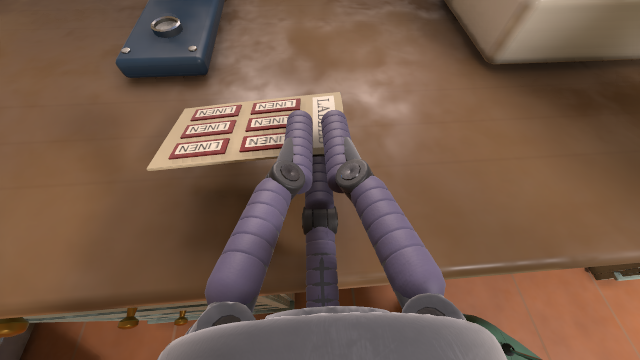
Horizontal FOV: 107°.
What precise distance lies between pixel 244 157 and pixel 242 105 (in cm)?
5.4

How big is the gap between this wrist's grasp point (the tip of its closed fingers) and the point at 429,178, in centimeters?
10.4

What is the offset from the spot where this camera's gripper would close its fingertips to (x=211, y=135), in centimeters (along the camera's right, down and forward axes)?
(-6.3, -0.5, 1.4)

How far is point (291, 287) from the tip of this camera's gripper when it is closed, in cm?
9.1

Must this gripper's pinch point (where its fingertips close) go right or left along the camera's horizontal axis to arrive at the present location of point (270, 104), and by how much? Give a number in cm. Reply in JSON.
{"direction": "left", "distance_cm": 3.1}

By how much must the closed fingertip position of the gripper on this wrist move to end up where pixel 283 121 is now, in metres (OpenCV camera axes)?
(-0.020, -0.013, 0.014)

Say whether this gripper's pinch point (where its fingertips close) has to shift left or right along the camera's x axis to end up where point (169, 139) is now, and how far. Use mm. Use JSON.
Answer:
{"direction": "left", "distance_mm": 90}

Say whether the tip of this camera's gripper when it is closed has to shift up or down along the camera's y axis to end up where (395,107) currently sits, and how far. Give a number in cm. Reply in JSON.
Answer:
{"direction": "up", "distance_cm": 4.6}

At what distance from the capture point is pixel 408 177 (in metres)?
0.184

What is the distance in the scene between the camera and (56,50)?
0.254 meters

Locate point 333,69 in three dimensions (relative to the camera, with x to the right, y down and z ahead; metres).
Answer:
(0.014, -0.114, 0.247)

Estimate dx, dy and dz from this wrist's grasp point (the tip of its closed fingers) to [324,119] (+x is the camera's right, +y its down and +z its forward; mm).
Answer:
(4, -10, -3)

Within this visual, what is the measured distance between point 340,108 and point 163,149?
4.24 inches

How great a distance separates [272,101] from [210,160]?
0.059 meters

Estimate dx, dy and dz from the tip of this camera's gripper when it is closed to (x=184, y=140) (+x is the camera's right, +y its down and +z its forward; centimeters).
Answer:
(-7.9, -0.2, 1.4)

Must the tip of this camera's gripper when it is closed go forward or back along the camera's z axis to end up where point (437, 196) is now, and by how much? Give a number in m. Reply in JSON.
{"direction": "forward", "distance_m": 0.048}

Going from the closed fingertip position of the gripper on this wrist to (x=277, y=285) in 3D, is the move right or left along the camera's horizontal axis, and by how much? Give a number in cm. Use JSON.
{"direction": "left", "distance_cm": 2.4}

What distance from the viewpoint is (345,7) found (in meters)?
0.310

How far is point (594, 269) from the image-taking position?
89.0cm

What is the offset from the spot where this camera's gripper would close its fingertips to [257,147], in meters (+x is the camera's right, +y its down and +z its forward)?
(-0.032, 0.004, 0.000)
